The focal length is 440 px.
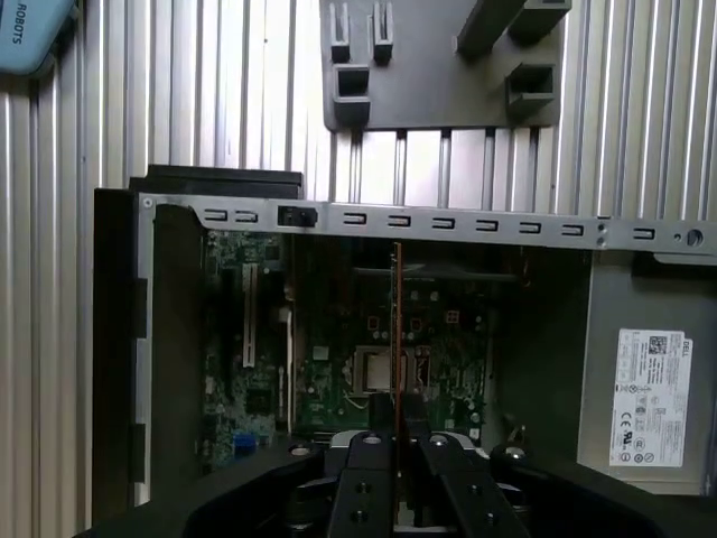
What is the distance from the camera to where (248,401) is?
1.254ft

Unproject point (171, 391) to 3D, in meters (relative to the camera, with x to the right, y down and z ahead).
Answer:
(-0.117, 0.073, 0.274)

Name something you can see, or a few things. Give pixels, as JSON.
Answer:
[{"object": "stick", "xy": [398, 325]}]

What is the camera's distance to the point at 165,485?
263mm

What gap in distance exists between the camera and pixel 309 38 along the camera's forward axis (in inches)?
14.88

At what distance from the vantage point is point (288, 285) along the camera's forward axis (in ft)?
1.035

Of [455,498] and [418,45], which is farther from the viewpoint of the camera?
[418,45]

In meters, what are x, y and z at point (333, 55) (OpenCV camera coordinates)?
(-0.022, -0.181, 0.366)

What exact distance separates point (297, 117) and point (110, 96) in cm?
16.0

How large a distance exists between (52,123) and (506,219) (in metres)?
0.385

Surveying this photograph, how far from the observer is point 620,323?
0.243 metres

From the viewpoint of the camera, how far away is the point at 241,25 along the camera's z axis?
1.233 feet

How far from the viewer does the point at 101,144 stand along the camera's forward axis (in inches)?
14.87

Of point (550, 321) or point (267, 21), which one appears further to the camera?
point (267, 21)

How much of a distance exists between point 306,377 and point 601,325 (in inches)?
9.31

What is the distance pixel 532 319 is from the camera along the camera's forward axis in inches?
12.41

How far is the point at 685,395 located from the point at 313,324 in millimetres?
262

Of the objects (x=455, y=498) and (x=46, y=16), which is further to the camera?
(x=46, y=16)
